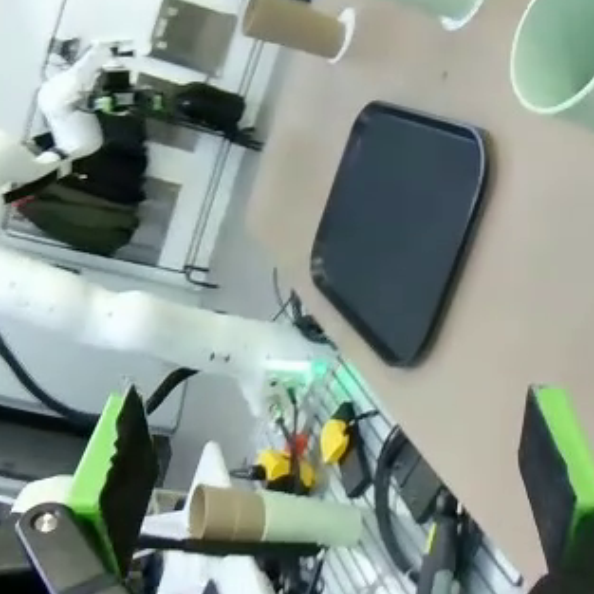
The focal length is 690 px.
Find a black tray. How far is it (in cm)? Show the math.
Location: (401, 211)
Edges: (361, 334), (433, 116)
Size in the image = √((433 − 361)² + (334 − 116)²) = 230 px
True size ≈ 26.1 cm
Depth = focal length × true size / size in the image = 690 × 26.1 / 230 = 78.3 cm
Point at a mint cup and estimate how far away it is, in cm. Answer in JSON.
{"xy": [591, 19], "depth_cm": 37.7}
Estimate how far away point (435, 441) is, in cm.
61.9
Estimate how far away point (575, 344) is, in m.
0.489
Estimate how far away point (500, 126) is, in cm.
64.7
